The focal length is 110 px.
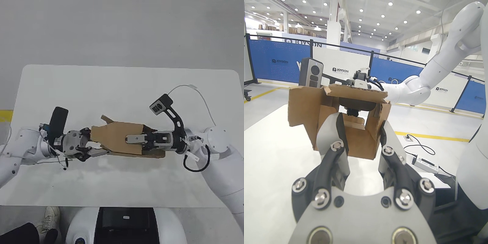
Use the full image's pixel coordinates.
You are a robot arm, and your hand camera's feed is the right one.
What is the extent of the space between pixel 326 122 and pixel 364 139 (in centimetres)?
5.6

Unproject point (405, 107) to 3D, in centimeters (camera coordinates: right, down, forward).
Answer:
(113.9, -41.2, 317.5)

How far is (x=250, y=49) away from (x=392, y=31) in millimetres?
5790

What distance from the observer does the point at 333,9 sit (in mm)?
3625

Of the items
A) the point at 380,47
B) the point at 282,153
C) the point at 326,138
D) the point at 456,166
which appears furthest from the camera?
the point at 380,47

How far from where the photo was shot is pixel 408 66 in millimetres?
2871

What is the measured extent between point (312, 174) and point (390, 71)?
3.192 metres

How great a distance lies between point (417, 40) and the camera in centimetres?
505.8

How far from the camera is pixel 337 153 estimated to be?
83mm

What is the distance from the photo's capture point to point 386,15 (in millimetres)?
4626

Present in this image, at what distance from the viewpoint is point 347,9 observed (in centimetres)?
449.1

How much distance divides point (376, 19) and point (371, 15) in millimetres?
297

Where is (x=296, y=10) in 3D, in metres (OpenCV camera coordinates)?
(-2.718, -4.391, 3.954)

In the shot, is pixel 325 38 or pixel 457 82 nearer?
pixel 457 82

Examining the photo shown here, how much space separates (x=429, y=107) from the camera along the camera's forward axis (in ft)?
11.726

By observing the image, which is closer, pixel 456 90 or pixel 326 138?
pixel 326 138

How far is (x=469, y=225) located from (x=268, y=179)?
2.952ft

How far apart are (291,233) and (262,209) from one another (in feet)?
0.282

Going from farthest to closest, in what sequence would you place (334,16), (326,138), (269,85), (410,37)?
(410,37) > (334,16) > (269,85) > (326,138)

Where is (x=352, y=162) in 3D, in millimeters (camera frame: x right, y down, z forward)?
(-48, 145, 392)

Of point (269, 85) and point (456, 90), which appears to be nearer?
point (269, 85)

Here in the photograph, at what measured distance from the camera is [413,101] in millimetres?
481

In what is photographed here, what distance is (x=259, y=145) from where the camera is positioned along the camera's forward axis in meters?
0.358
